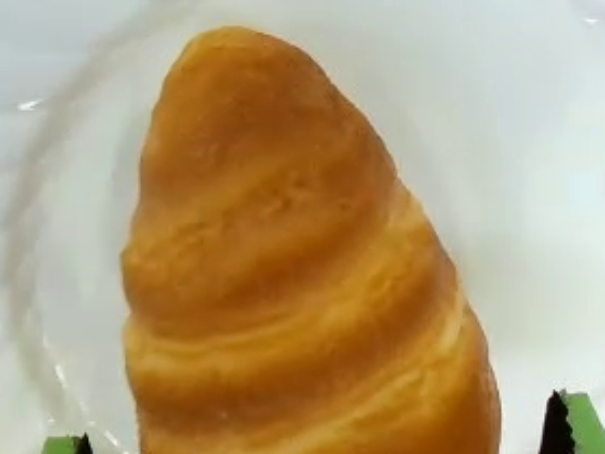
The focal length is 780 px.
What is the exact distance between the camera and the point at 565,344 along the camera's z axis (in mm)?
174

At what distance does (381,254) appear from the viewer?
0.415 ft

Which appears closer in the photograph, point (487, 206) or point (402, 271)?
point (402, 271)

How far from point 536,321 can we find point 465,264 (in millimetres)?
25

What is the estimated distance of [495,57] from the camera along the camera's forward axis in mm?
139

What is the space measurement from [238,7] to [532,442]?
0.13m

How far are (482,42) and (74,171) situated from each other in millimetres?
77

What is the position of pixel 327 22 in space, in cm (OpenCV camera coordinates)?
(0.4, -3.5, 13.1)

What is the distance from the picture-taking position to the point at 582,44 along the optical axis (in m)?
0.14

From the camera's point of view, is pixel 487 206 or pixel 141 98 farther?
pixel 487 206

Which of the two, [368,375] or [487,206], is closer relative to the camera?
[368,375]

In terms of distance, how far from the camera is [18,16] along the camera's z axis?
0.12m

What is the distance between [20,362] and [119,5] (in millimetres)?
76

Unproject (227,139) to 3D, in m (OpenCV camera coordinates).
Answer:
(-0.011, -0.013, 0.116)

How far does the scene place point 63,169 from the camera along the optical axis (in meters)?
0.13

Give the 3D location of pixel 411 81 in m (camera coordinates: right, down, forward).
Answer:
(0.020, -0.026, 0.139)

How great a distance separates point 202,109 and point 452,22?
49 millimetres

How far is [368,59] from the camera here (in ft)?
0.45

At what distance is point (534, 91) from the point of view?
0.14m

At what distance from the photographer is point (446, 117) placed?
0.472ft

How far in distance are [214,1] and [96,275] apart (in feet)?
0.19
